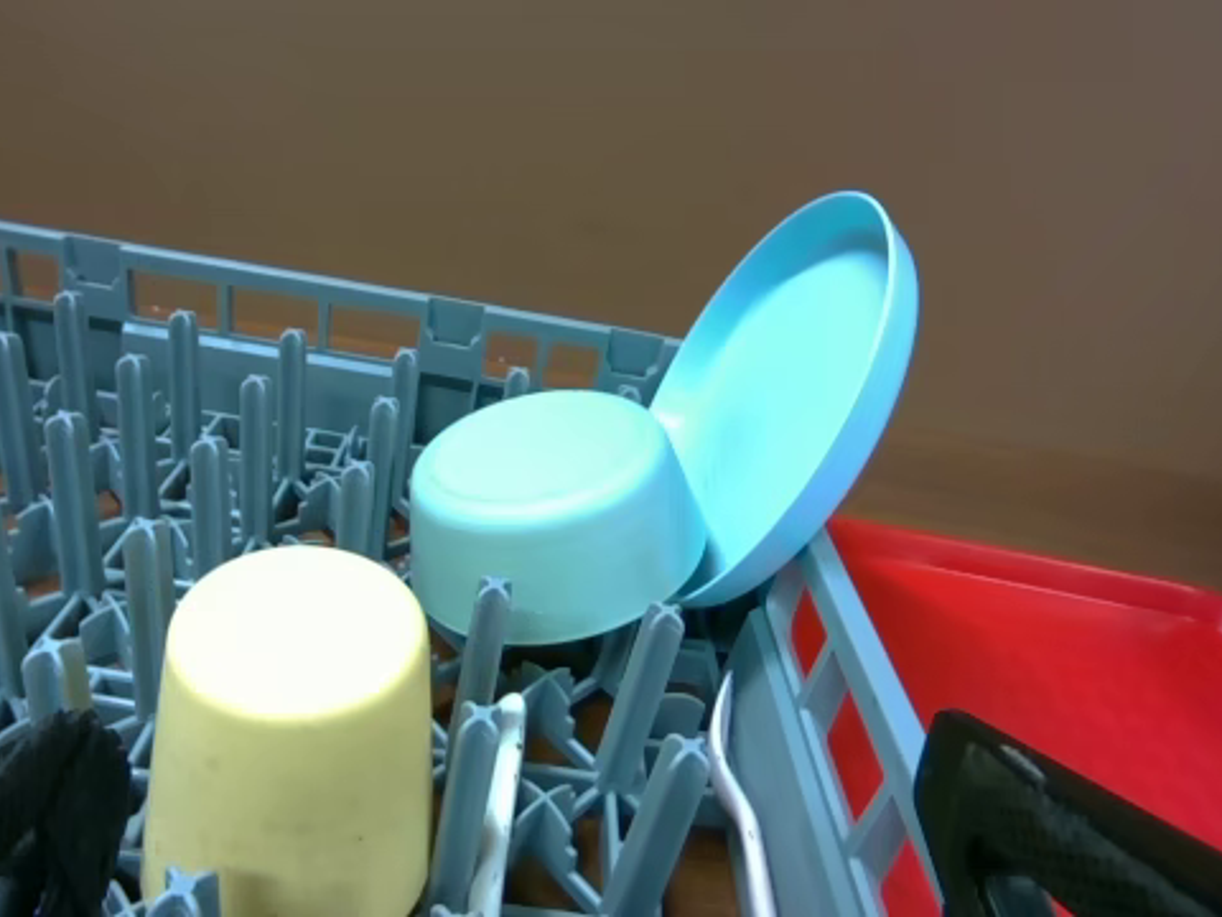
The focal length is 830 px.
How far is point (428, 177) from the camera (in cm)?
54.1
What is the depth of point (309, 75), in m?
0.510
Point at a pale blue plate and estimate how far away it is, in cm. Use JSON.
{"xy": [780, 390], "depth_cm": 35.2}
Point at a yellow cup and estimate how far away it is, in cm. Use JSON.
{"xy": [294, 739], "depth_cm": 16.4}
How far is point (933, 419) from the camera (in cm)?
62.7
